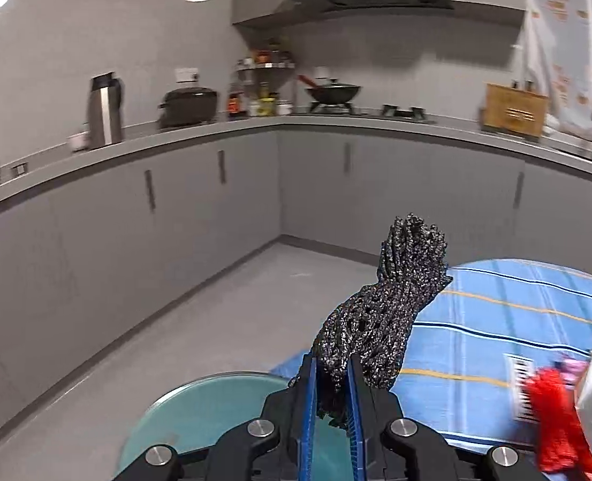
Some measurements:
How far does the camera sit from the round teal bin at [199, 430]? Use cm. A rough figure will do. I'd say 31cm.
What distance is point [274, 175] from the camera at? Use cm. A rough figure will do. Somewhere near 181cm.
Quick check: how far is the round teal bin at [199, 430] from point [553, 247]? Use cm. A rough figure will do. Around 152cm, point to point.
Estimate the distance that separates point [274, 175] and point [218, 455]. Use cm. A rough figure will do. It's about 179cm.
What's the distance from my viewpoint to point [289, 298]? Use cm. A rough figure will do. I'd estimate 151cm.
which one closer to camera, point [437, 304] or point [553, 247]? point [437, 304]
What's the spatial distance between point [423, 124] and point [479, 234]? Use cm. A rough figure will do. It comes to 56cm.
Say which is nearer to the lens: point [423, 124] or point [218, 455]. Point [218, 455] is in front.
